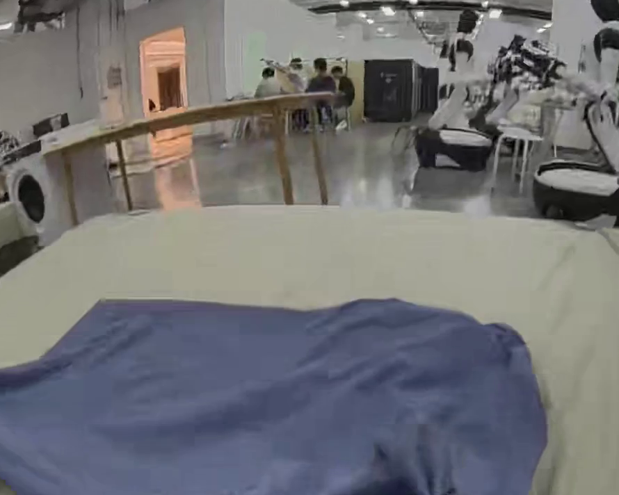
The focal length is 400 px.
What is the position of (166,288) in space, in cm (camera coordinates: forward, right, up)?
(68.0, -25.3, -6.1)

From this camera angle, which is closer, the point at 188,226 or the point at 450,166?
the point at 188,226

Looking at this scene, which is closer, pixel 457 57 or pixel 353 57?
pixel 457 57

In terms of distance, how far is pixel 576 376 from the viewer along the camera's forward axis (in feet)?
1.09

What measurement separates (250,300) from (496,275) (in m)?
0.39

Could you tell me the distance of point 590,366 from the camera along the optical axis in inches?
13.43

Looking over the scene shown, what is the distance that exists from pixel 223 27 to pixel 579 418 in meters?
7.48

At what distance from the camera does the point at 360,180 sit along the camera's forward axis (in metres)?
3.54

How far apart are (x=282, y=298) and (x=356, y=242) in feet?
0.77

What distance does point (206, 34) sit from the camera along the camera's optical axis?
647.7cm

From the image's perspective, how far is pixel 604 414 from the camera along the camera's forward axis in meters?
0.27

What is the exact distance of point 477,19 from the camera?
3094 millimetres

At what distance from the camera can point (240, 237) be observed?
0.88 metres

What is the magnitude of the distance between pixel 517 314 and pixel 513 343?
0.12 metres

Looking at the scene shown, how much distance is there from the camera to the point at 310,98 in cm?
192.0

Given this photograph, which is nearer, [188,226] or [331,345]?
[331,345]

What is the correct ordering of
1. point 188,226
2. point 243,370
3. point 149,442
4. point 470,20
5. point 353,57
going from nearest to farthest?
point 149,442 < point 243,370 < point 188,226 < point 470,20 < point 353,57

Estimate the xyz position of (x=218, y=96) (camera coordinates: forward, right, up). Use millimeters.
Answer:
(6853, -1724, 2670)

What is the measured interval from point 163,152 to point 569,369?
300.11 inches

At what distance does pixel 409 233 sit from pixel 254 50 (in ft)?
24.81

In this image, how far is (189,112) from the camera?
1.87m

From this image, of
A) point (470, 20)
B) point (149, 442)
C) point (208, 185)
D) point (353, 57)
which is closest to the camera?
point (149, 442)

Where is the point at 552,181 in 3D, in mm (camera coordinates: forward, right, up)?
(1978, 1355, 443)
